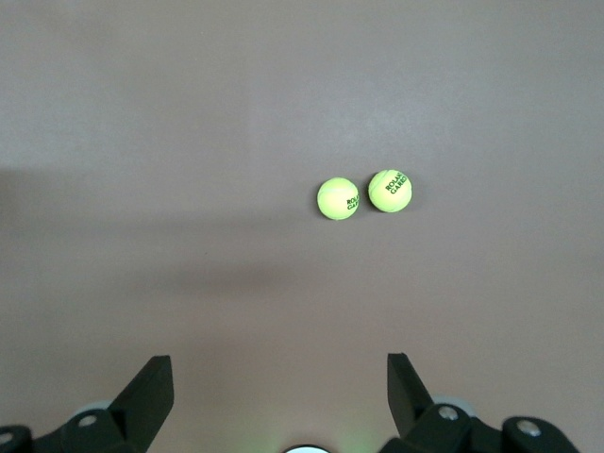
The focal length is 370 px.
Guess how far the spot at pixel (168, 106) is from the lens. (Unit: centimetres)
60.8 centimetres.
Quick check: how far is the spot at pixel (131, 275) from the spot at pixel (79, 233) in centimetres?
11.7 centimetres.
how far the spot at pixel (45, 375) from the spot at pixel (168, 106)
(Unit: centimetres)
56.9 centimetres.
